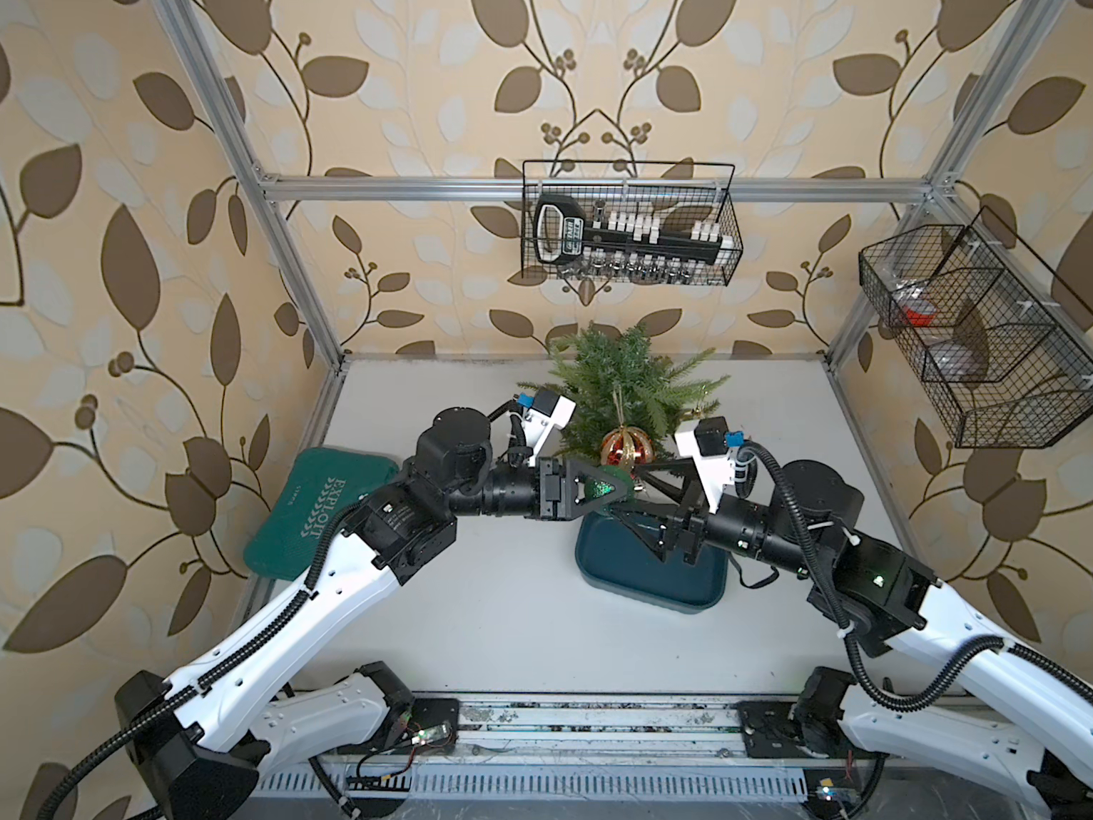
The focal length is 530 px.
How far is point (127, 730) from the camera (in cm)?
37.5
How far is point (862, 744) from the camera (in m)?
0.62
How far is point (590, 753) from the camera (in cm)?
74.6
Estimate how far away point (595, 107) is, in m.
0.85
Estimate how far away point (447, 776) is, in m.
0.72
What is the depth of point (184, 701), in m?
0.40
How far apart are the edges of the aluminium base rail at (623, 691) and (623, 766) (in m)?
0.09
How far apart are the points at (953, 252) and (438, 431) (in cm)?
89.5
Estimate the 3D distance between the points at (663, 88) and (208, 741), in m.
0.97
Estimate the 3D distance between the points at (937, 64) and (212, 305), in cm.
119.5
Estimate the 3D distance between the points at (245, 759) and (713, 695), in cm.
62.3
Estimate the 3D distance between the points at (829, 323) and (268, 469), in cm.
121.7
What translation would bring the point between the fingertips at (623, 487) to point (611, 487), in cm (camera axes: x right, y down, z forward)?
-1.8, -0.5, -3.3
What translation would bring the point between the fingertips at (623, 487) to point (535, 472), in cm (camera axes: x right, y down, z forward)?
-10.1, -2.2, -4.0
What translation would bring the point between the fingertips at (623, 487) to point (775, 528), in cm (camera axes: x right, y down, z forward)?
12.7, 2.2, -11.3
